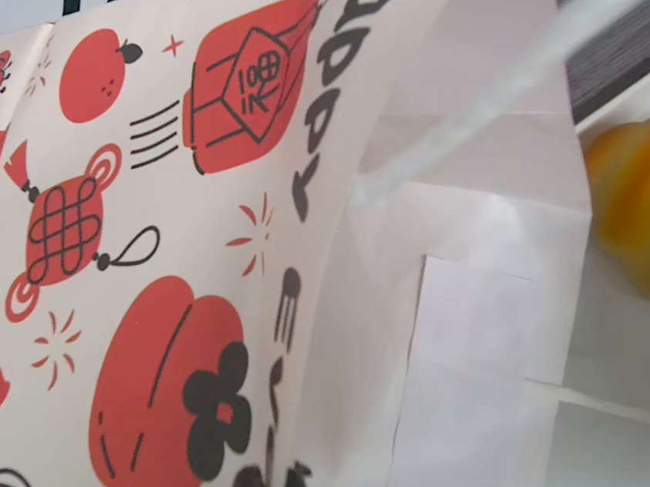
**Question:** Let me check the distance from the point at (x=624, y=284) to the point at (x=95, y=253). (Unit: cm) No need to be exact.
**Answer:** Around 21 centimeters, point to point.

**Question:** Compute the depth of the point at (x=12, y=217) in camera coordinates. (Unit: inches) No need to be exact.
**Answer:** That's 7 inches.

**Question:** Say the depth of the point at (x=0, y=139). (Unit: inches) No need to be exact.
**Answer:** Estimated at 8 inches.

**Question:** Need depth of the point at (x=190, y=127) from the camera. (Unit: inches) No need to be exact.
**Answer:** It's roughly 6 inches from the lens.

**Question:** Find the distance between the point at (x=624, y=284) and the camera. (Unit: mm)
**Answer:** Maybe 235 millimeters.

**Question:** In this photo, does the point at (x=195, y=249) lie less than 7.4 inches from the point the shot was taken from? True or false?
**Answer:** true

